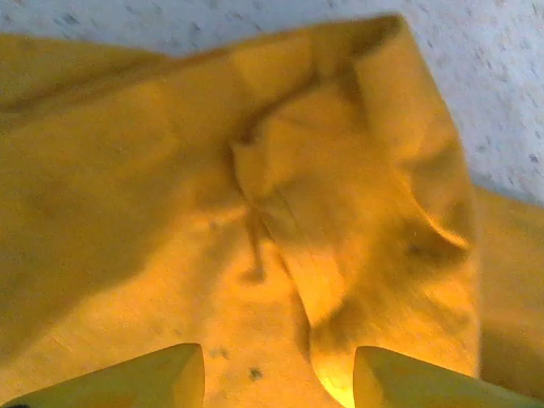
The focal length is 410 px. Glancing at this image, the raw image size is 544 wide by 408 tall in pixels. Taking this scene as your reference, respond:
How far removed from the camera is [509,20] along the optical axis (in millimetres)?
164

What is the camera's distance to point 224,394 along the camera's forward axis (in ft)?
0.441

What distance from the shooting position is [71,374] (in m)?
0.118

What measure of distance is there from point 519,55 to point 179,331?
168 mm

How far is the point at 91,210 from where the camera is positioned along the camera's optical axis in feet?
0.365

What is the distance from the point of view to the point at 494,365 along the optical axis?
170 millimetres

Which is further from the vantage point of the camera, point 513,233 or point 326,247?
point 513,233

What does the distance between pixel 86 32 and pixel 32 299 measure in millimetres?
77

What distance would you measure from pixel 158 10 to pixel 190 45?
13 mm

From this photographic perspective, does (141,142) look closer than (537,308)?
Yes

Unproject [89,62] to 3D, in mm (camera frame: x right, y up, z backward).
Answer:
(-51, 39, -115)

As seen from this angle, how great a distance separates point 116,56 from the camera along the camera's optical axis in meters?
0.117

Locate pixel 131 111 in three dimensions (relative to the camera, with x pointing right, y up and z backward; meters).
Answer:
(-0.038, 0.025, -0.110)

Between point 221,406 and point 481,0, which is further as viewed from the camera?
point 481,0

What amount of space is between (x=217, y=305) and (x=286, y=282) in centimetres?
2.4

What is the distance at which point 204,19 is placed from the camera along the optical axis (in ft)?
0.418

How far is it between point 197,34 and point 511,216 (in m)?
0.138

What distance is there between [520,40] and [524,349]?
0.129 metres

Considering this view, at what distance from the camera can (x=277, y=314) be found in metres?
0.138

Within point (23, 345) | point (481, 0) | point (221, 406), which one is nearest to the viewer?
point (23, 345)

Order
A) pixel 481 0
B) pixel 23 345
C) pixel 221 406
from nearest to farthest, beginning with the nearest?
pixel 23 345 < pixel 221 406 < pixel 481 0

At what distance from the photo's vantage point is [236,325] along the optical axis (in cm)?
13.4

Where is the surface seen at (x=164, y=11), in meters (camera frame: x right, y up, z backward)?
(-0.032, 0.058, -0.124)
